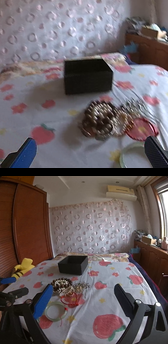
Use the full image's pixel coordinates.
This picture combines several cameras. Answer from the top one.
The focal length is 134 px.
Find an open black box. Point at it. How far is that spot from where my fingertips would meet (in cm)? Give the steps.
Where the fingertips would meet: pixel (90, 135), depth ≈ 13.1 cm
Open black box: pixel (88, 78), depth ≈ 32.7 cm
Ahead = object depth − fingertip depth = 32.7 − 13.1 = 19.6 cm
Right of the fingertips ≈ -0.6 cm
Down from the fingertips ≈ -8.8 cm
Straight-line distance = √(ahead² + right² + down²) = √(19.6² + (-0.6)² + (-8.8)²) = 21.5 cm
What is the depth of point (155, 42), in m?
1.525
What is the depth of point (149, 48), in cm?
167.2
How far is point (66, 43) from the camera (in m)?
1.983
